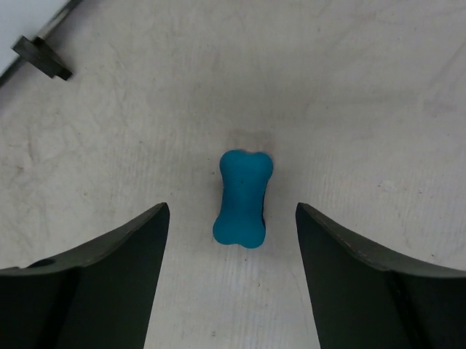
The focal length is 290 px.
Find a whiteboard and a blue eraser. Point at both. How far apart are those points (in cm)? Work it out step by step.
Whiteboard: at (23, 17), depth ~ 21.1 cm
Blue eraser: at (246, 171), depth ~ 20.6 cm
Gap in the image plane ~ 20.2 cm
Depth gap = 21.1 - 20.6 = 0.5 cm
Total distance = sqrt(gap in the image plane**2 + depth gap**2) = sqrt(20.2**2 + 0.5**2) = 20.2 cm
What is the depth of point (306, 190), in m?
0.223
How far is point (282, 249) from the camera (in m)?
0.228
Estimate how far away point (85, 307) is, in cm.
6.8
